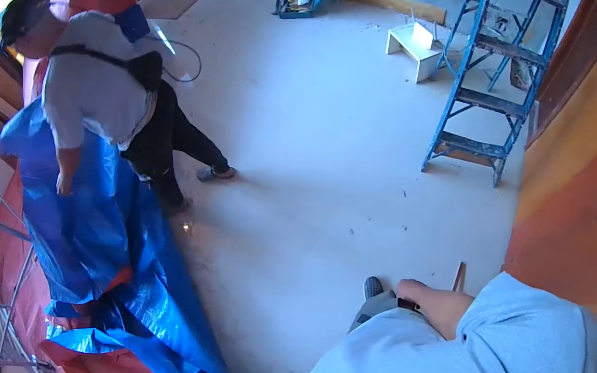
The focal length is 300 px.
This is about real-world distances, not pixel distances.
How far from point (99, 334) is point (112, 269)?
410mm

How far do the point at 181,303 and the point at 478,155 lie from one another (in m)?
1.813

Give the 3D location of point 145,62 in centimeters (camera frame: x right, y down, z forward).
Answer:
(-54.4, -43.7, 88.9)

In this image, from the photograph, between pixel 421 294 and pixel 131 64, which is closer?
pixel 421 294

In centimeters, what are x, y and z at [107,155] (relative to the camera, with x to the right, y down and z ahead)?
(-117.2, -18.3, 154.7)

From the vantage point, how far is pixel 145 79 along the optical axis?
0.930m

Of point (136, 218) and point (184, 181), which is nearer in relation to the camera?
point (136, 218)

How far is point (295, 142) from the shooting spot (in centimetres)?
197.4

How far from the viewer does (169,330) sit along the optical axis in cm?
133.3

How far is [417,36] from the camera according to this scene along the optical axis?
68.48 inches

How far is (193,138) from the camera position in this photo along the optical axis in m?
1.518

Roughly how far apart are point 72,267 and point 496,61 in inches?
118.29

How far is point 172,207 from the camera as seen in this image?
165.1cm

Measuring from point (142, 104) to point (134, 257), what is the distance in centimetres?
97.1

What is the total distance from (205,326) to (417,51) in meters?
2.123

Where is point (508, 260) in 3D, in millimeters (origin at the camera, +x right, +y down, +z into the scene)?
(1161, 417, 1311)

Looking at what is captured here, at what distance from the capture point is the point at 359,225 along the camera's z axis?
68.01 inches

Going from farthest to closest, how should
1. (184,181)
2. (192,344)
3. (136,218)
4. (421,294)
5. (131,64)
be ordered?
(184,181) > (136,218) > (192,344) > (131,64) > (421,294)

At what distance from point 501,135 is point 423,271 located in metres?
1.603

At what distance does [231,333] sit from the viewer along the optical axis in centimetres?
159.3

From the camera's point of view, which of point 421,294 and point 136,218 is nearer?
point 421,294

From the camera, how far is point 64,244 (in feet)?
4.686

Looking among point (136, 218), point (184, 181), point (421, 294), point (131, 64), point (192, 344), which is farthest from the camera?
point (184, 181)
